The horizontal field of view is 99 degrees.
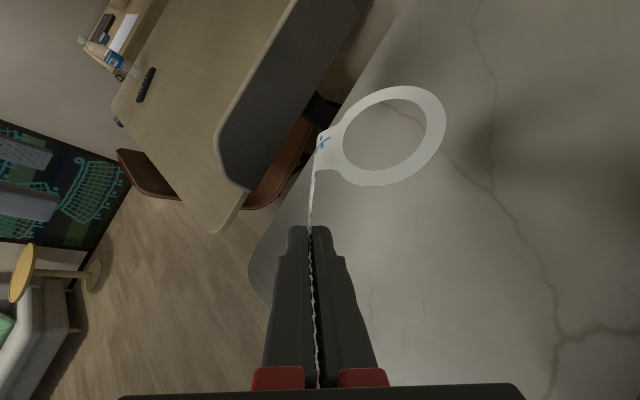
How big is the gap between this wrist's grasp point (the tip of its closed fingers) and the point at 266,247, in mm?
291

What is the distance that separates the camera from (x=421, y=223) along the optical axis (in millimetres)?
319

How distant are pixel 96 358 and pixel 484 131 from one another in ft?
10.846

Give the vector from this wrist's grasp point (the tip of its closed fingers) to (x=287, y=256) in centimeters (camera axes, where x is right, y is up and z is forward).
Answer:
(-0.8, -0.3, -4.1)

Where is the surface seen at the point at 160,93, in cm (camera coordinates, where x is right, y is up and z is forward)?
(-62.5, 41.8, 106.9)

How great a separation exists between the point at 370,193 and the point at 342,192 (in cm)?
4.4

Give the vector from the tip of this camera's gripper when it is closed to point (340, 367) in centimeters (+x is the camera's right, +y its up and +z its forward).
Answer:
(1.2, -2.0, -9.5)

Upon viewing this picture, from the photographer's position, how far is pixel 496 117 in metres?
0.308

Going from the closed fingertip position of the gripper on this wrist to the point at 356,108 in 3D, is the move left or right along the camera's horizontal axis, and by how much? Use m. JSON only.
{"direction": "right", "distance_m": 0.024}

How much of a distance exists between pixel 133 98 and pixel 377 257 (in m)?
1.389

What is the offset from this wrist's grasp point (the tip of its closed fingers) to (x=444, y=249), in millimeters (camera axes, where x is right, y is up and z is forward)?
(143, -31, 131)

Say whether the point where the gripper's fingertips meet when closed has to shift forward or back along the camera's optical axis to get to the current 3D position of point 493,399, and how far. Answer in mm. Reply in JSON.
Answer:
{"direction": "back", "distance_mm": 112}

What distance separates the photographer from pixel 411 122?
365 millimetres

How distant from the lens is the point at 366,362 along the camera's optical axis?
7.3 cm

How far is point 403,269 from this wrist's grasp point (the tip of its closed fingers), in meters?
0.189

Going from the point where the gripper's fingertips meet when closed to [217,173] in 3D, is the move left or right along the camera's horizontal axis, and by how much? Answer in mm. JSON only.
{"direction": "left", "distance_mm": 252}

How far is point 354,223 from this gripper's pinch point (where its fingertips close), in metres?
0.207

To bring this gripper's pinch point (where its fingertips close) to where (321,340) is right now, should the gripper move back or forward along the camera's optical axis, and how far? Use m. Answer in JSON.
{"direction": "back", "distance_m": 0.083}

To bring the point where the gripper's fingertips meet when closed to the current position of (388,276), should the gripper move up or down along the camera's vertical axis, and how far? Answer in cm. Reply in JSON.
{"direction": "down", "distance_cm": 6.7}

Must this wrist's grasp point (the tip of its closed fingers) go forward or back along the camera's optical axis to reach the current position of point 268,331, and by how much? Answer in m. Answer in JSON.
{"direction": "back", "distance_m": 0.084}
